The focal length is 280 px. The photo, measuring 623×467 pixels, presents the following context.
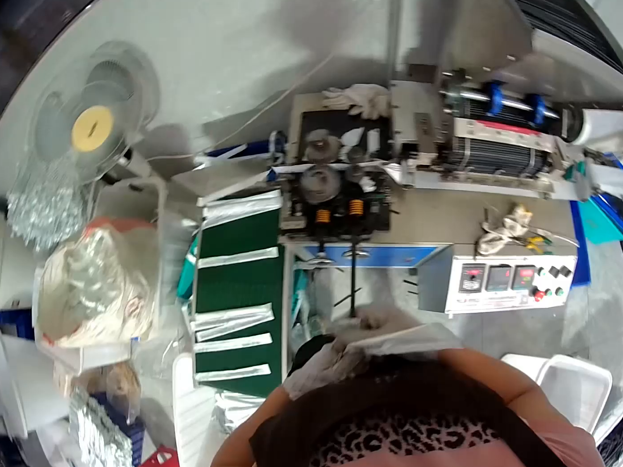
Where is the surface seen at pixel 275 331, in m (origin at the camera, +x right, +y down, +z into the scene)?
(-0.109, 0.285, 0.768)

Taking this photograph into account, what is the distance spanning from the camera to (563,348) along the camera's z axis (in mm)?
891

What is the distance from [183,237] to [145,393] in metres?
1.00

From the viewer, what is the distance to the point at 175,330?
128.9cm

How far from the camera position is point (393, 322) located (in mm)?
313

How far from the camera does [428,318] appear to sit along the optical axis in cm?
105.8

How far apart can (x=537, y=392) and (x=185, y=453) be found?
1.18 meters

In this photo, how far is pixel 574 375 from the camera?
0.70 meters

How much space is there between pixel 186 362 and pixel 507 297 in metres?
1.11

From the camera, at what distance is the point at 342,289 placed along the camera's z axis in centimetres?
121.9

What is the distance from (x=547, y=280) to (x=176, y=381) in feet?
4.24

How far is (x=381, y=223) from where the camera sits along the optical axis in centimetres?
64.8

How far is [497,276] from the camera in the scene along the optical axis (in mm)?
596

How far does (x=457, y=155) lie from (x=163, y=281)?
3.586 ft

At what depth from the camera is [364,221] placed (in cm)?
64.5

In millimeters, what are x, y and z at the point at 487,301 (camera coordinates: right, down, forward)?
(476, 183, 619)

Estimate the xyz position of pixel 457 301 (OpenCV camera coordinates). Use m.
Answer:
(0.384, 0.179, 0.635)
